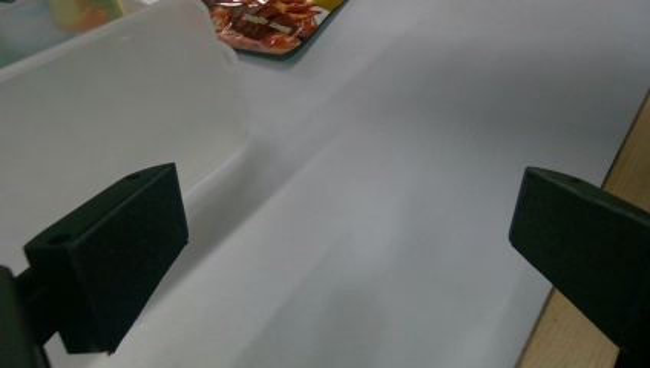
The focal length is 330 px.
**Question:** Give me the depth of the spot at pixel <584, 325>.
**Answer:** 12.8 cm from the camera.

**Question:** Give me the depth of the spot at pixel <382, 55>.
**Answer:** 24.8 cm from the camera.

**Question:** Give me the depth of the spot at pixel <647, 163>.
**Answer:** 17.5 cm from the camera.

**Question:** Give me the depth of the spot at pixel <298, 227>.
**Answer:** 16.3 cm from the camera.

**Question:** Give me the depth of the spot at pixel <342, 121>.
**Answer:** 20.7 cm from the camera.

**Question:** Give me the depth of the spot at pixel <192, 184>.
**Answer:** 17.9 cm from the camera.

